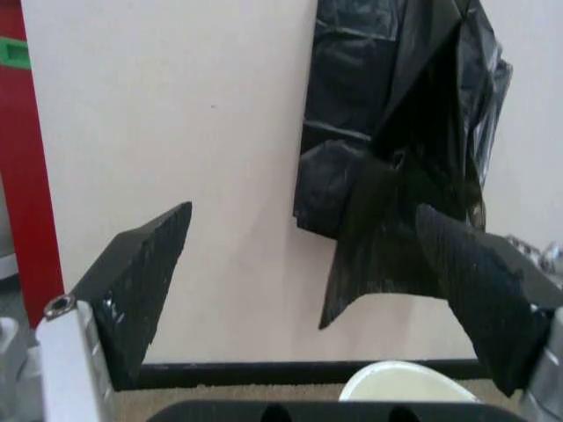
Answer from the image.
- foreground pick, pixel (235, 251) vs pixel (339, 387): Pixel (235, 251).
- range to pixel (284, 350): 0.688 m.
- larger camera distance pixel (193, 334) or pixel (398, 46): Pixel (193, 334).
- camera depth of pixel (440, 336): 0.756 m.
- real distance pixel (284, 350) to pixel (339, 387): 0.174 m.
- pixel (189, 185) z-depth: 0.525 m.
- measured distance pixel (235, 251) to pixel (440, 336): 0.579 m.
